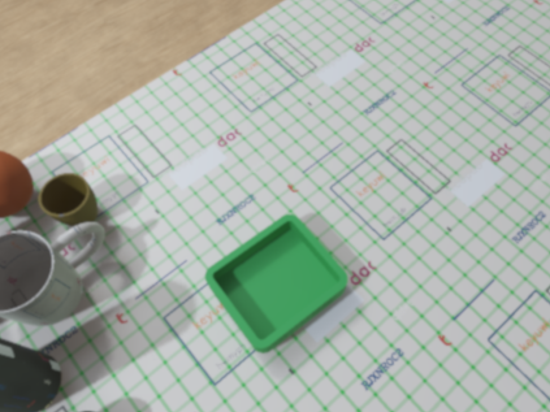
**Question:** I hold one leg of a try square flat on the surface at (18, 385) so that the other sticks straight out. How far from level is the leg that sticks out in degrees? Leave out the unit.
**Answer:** 0

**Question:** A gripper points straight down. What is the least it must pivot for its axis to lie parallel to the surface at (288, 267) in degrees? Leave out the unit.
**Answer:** 90

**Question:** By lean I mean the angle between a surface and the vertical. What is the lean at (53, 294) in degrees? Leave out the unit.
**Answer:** 2

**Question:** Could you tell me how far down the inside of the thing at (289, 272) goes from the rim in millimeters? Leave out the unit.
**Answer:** 19

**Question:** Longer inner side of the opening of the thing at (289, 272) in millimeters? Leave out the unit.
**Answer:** 91

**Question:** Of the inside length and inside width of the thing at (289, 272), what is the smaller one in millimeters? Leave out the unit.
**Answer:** 76

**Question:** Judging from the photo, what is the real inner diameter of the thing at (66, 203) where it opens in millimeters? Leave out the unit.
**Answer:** 42

